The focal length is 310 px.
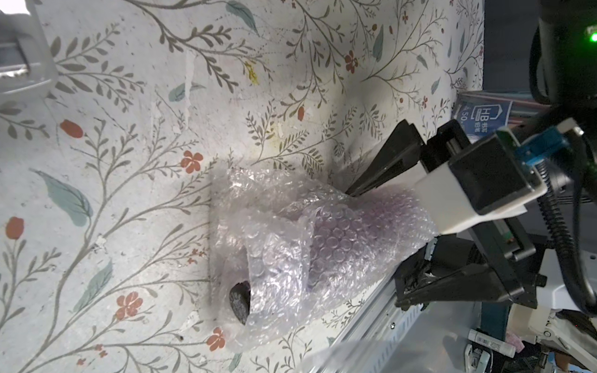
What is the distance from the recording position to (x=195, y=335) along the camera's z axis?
0.683ft

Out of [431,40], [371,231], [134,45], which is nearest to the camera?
[134,45]

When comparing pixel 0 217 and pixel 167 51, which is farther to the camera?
pixel 167 51

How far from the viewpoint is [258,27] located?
8.75 inches

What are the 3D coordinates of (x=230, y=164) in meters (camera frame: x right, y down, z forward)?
(-0.047, -0.013, 0.216)

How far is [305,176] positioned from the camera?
0.267m

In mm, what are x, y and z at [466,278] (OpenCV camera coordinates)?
(115, 60, 211)

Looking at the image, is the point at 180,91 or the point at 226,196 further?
the point at 226,196

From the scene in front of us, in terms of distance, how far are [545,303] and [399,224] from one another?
241mm

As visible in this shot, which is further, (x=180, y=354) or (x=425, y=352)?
(x=425, y=352)

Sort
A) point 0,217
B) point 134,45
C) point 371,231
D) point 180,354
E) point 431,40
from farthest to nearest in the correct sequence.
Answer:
point 431,40
point 371,231
point 180,354
point 134,45
point 0,217

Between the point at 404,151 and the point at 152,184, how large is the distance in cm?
16.8

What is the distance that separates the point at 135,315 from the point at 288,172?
0.139 meters

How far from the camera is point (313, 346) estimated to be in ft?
1.004

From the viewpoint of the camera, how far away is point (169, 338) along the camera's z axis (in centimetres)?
19.5

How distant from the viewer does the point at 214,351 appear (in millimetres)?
220

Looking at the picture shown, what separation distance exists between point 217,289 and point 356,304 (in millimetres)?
202

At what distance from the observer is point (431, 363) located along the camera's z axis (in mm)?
580

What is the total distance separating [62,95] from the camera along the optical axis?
148 mm

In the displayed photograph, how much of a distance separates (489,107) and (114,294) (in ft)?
1.615

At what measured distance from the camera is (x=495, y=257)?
0.658ft

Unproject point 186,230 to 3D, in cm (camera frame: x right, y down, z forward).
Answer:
(-7.1, 2.7, 19.8)

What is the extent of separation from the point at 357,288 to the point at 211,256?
0.111 m
